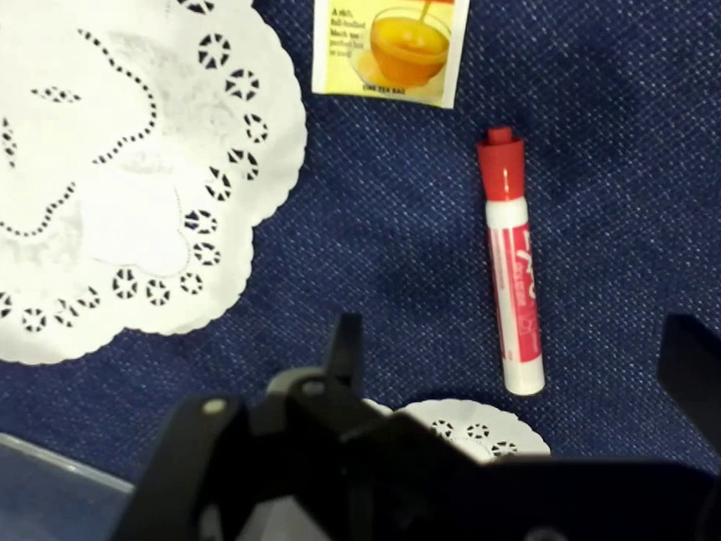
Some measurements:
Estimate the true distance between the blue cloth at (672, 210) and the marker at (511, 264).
2.8 in.
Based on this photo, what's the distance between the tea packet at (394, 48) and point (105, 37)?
4.3 in.
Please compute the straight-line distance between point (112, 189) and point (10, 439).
6.3 in.
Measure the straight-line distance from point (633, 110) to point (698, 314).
3.9 in.
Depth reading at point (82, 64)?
8.8 in.
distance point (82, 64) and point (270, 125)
3.0 in.
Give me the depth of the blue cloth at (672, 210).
8.7 in.
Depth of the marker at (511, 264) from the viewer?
8.9 in.
